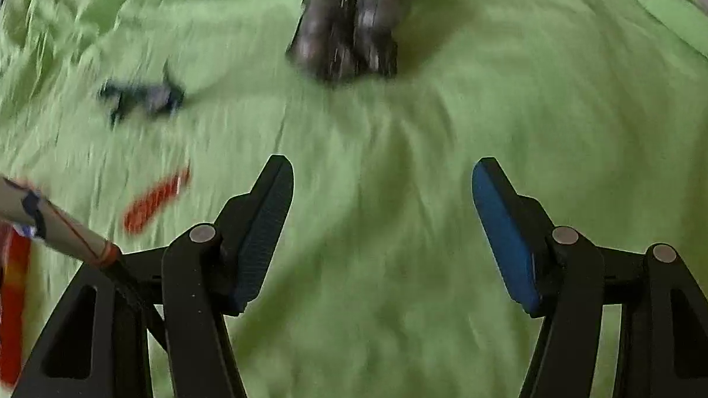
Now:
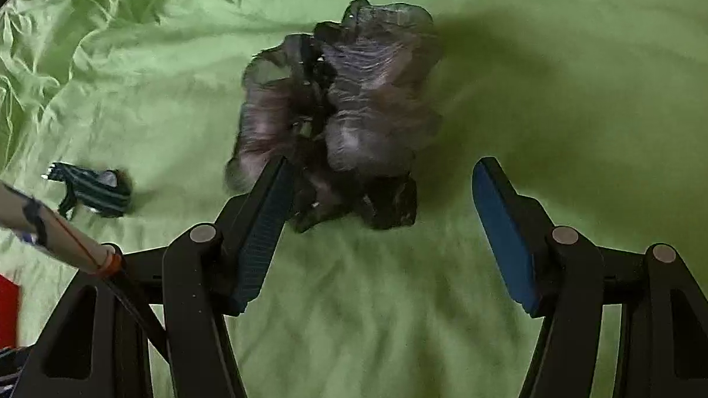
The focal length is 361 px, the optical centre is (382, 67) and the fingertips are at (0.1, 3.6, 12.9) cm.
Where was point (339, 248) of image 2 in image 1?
[348, 95]
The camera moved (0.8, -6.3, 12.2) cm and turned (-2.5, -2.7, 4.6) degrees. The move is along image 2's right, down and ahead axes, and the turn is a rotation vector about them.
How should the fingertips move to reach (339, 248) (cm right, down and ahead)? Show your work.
In image 1: (348, 95)
Lens distortion: too large to triangulate
Estimated depth: about 13.5 cm
Right of the camera: about -1.8 cm
Down from the camera: about 7.4 cm
From the fingertips = (right, down, depth) - fingertips = (-1.8, 7.4, 13.5) - (0.1, 3.6, 12.9) = (-1.9, 3.8, 0.6) cm
Between the fingers? no
